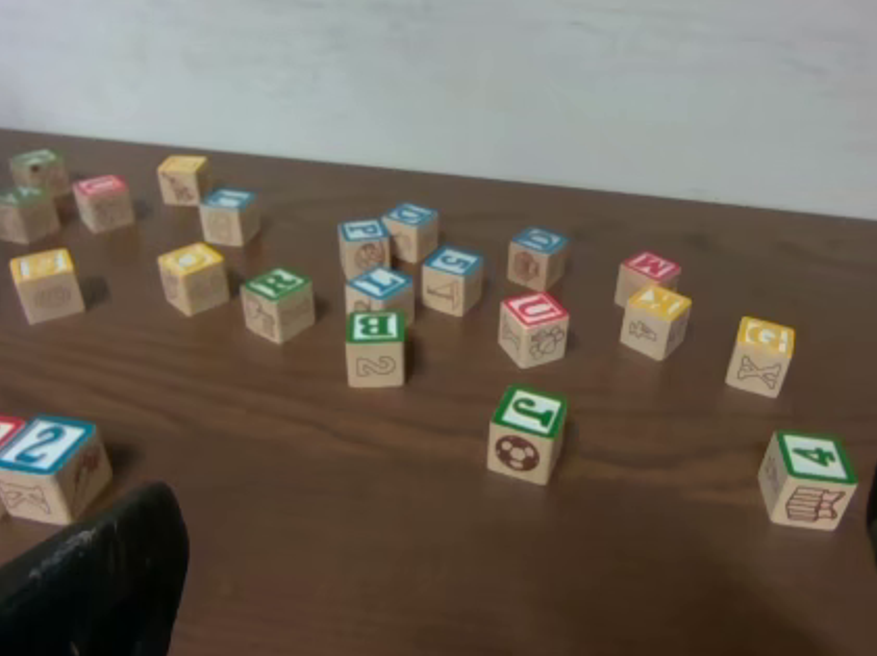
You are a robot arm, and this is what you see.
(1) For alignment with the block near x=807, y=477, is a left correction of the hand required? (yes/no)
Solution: no
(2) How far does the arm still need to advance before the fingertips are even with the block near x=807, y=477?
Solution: 16.0cm.
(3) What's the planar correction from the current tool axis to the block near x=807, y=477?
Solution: Right by 13.0cm / down by 12.9cm.
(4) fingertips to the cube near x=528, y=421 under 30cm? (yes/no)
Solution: yes
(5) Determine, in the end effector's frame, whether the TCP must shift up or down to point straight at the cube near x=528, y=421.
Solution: Down.
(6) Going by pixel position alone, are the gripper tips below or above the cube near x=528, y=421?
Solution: Below.
